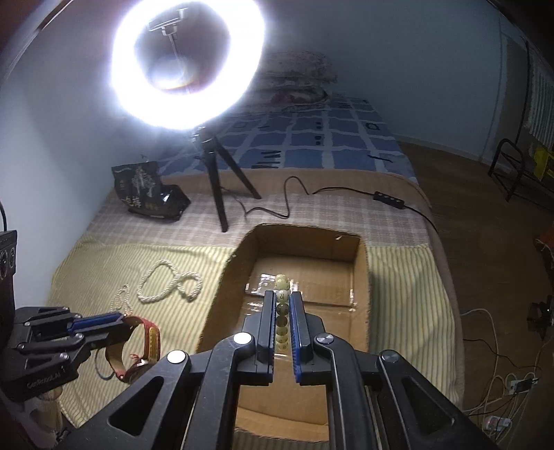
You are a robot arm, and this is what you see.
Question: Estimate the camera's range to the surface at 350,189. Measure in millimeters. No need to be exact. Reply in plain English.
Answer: I'd say 450 mm.

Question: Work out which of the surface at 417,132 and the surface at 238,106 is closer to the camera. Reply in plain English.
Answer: That would be the surface at 238,106.

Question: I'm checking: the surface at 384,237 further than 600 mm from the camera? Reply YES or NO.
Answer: NO

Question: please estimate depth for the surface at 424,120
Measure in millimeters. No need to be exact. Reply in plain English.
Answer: The depth is 1144 mm.

